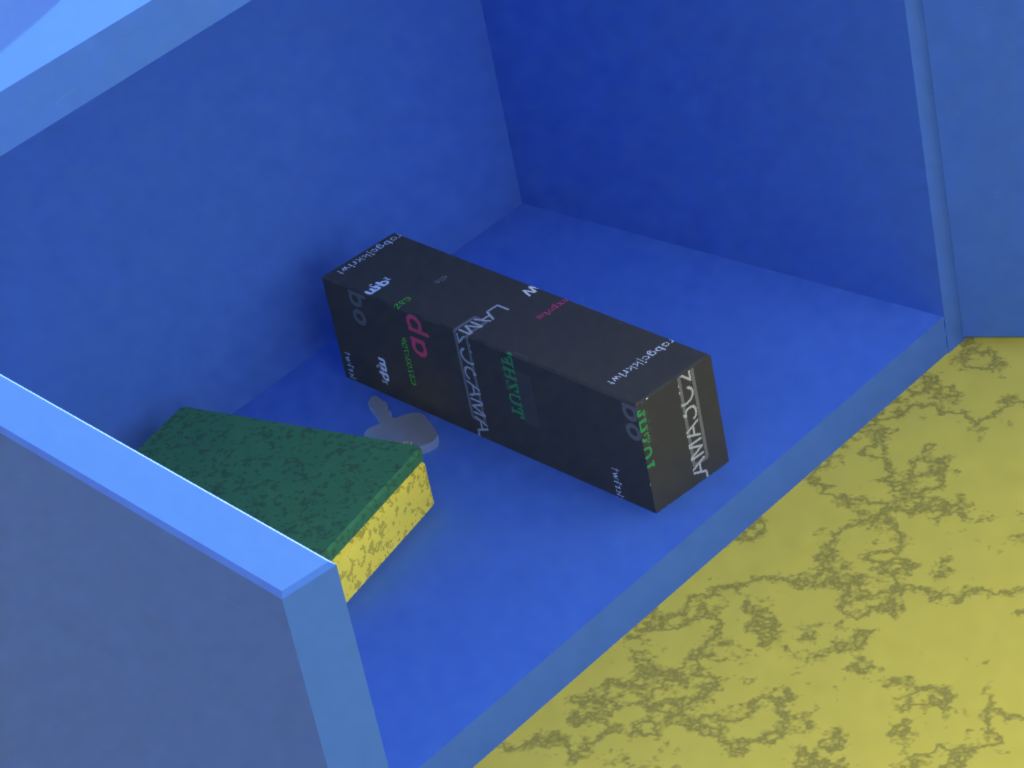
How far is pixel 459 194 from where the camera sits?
1.334 meters

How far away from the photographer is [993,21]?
1.159 metres

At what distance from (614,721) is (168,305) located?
262 mm

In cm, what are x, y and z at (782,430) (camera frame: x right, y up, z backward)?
(10.1, -1.7, -118.2)

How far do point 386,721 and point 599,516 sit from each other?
0.128 metres

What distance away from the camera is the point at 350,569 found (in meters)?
1.135

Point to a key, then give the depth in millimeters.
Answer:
(402, 427), 1224 millimeters

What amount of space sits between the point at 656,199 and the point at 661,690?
281 mm

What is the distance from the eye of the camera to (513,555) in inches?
45.08

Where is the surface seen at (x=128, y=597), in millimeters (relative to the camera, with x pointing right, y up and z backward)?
(-83, -46, -690)

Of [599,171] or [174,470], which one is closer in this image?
[174,470]

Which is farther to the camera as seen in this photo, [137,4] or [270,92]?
[270,92]

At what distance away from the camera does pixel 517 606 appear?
1118mm

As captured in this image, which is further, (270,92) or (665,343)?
(270,92)

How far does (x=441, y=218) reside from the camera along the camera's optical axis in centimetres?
132.9

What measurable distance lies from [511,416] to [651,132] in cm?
15.9

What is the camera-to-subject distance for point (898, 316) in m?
1.234

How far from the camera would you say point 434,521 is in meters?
1.172
